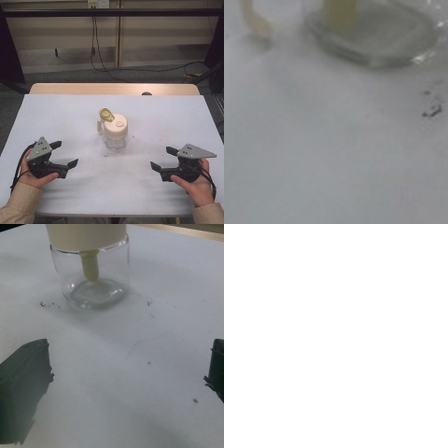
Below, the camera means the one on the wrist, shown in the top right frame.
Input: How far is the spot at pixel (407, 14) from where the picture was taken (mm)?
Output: Approximately 233 millimeters
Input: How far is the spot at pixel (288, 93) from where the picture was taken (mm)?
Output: Approximately 229 millimeters
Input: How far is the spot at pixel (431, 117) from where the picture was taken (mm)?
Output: Approximately 227 millimeters
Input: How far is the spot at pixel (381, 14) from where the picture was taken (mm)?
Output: Approximately 233 millimeters
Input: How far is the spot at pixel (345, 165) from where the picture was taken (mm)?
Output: Approximately 199 millimeters
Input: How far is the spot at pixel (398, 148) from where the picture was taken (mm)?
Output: Approximately 210 millimeters
